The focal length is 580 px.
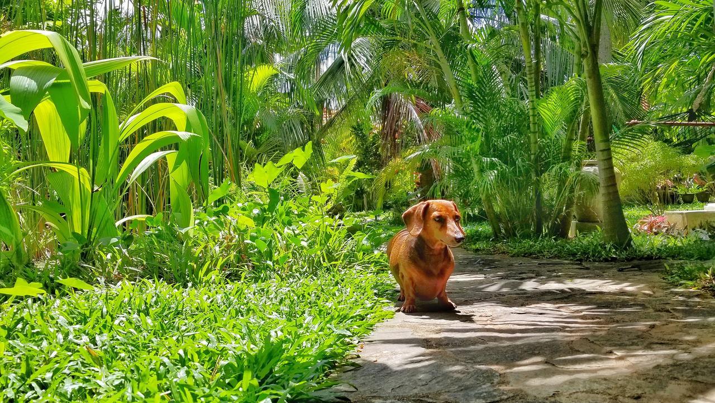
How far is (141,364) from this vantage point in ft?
5.87

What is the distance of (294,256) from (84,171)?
54.9 inches

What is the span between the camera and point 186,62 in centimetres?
448

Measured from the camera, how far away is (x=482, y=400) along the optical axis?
1708 millimetres

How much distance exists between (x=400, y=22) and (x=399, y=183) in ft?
16.6

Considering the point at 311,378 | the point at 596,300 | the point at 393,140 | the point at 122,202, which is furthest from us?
the point at 393,140

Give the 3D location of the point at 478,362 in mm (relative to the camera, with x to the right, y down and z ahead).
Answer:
(444, 588, 2115)

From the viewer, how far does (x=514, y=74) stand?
1317 centimetres

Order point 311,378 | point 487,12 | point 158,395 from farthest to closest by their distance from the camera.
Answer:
point 487,12, point 311,378, point 158,395

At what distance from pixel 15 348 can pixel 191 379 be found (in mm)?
731

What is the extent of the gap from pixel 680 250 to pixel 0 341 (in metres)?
5.40

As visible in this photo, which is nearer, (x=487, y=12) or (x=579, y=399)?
(x=579, y=399)

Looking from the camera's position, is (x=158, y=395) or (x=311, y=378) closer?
(x=158, y=395)

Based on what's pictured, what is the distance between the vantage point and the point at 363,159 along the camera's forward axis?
53.4 feet

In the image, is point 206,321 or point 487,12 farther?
point 487,12

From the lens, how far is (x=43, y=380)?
168 centimetres

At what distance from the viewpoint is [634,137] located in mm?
6602

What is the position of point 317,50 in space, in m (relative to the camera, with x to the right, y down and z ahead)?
(-0.72, -2.75, 10.49)

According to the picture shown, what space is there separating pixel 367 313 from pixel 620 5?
33.6 ft

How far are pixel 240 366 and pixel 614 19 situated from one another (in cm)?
1177

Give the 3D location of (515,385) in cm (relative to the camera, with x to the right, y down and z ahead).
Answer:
(50, 58, 183)

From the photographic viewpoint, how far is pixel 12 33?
250 cm

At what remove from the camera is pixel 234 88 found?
4703mm
